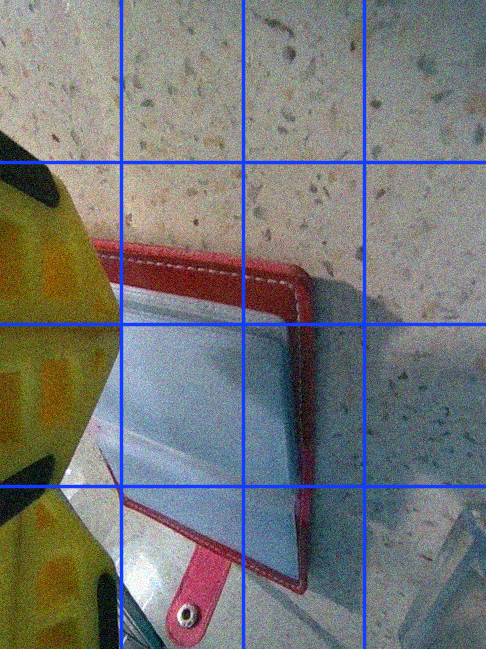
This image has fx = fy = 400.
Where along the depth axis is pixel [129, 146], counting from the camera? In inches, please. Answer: 3.5 inches
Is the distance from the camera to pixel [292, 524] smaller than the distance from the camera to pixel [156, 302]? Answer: No
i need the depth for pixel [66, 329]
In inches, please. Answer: 2.6 inches
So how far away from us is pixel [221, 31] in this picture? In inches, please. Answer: 2.6 inches
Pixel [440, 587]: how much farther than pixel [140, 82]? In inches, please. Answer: 2.0 inches
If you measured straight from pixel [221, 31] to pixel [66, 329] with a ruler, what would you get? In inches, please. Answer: 2.2 inches
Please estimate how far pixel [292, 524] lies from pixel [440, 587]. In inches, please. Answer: 2.0 inches
